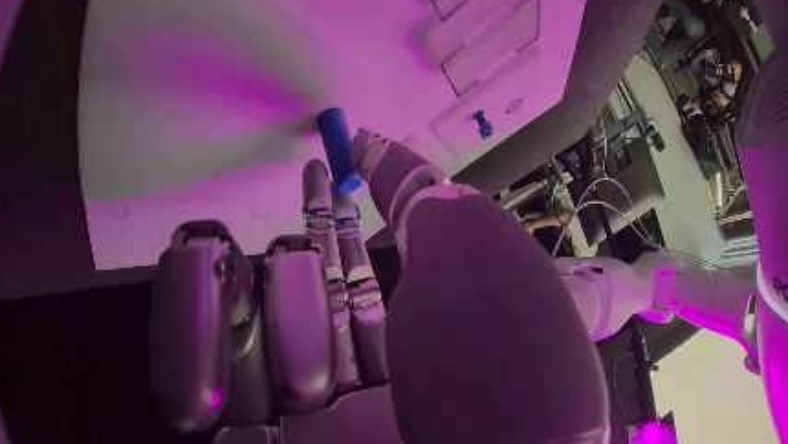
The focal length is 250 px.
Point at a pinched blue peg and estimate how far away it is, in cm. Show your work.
Location: (338, 151)
Opposite edges: (327, 109), (350, 192)
Size in pixels = sqrt((350 - 327)^2 + (192 - 109)^2) = 86 px
Real size ≈ 4.6 cm
Distance = focal length * real size / size in pixels = 250 * 4.6 / 86 = 13.4 cm
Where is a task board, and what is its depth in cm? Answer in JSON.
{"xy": [211, 21], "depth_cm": 6.4}
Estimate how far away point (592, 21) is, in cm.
16.0
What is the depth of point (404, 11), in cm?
10.6
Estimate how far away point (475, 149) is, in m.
0.31
